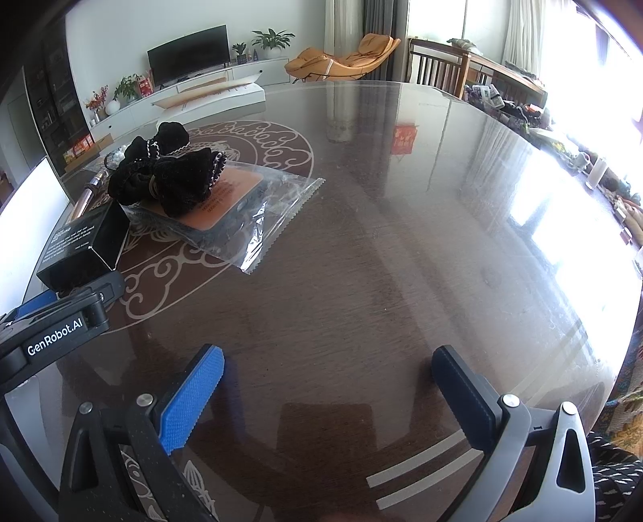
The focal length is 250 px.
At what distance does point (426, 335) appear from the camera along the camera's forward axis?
0.120m

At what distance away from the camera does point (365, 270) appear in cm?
14.3

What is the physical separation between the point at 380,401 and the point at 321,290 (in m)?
0.066

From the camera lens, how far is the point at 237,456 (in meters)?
0.086

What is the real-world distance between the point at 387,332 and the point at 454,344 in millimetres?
39

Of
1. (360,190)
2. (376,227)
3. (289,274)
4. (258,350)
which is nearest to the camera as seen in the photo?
(258,350)

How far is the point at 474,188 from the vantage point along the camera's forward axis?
0.199 meters

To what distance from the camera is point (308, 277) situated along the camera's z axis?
14.1cm

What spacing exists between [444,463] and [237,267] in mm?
157

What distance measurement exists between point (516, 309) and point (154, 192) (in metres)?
0.270

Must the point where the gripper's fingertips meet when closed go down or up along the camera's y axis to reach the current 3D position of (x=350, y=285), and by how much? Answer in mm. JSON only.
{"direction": "up", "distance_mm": 31}

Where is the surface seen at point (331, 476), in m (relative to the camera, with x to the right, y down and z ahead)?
(0.003, 0.087, 0.082)

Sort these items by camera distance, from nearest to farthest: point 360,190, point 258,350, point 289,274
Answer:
1. point 258,350
2. point 289,274
3. point 360,190

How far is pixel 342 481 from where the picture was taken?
0.264 ft

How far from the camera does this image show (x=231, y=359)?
11.3 cm

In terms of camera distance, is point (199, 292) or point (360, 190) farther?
point (360, 190)

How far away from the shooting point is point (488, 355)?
0.111m

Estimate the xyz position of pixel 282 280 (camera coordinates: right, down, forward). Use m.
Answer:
(-0.024, 0.002, 0.140)

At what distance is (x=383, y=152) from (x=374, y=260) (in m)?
0.147

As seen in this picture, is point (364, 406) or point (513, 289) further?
point (513, 289)

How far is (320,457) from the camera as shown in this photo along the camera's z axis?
88 millimetres

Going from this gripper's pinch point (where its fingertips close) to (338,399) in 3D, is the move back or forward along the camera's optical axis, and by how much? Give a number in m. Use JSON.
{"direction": "back", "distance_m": 0.026}

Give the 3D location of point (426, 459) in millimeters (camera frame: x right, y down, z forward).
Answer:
(46, 84, 84)

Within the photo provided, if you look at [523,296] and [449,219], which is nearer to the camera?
[523,296]

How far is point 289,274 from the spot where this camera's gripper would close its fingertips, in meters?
0.045

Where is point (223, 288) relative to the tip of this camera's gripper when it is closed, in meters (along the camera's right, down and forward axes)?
(-0.061, -0.029, 0.007)

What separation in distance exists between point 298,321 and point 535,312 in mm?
159
